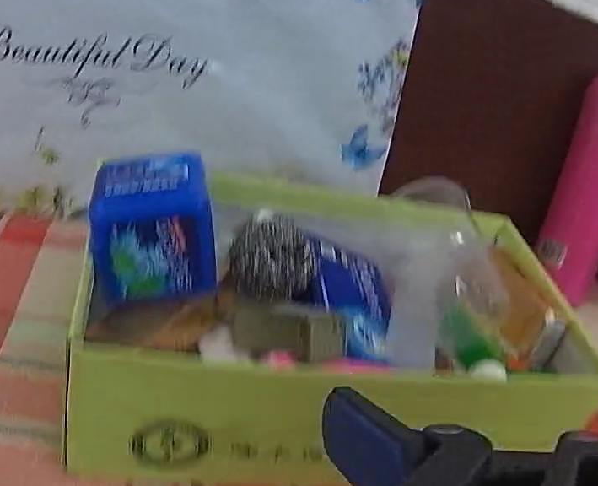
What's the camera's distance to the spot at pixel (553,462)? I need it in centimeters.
9.1 centimeters
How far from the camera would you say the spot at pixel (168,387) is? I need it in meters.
0.242 meters
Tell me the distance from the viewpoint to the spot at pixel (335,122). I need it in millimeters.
486 millimeters
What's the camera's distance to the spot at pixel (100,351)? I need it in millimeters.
227 millimeters
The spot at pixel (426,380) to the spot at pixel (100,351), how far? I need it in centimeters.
13.8 centimeters
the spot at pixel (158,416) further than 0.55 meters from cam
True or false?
False
